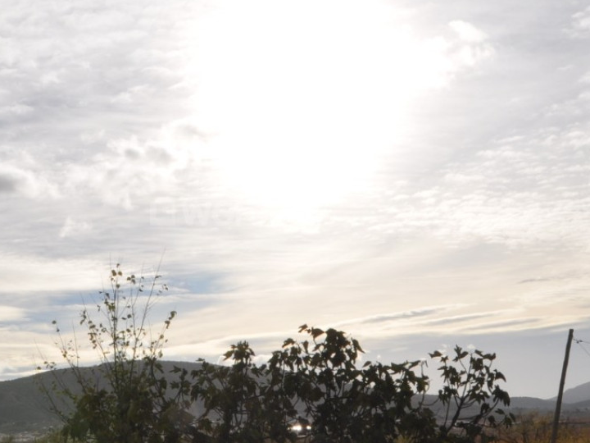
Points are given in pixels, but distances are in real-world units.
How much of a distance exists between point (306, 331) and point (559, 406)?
19085 mm

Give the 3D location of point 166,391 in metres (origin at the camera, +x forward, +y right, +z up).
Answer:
(12.18, -1.71, -2.26)

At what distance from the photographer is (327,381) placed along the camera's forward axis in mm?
11788

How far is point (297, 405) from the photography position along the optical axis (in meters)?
12.2

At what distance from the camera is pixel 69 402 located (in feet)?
46.7

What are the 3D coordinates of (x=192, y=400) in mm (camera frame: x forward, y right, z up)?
(12131, -1356, -2365)

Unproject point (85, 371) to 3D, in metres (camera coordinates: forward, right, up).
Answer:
(13.63, -3.13, -2.25)

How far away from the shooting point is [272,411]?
11.7 m

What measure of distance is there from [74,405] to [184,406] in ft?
6.48

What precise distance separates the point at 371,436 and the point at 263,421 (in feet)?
4.38

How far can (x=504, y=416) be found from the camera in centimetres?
1166

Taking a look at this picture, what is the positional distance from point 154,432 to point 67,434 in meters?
1.16

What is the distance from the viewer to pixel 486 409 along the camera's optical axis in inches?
478

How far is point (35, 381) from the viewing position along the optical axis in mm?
14284

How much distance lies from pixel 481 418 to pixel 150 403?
14.0 feet

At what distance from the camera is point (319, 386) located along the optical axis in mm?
11897

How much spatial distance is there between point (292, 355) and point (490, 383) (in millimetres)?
2544

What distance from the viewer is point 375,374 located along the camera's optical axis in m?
11.8
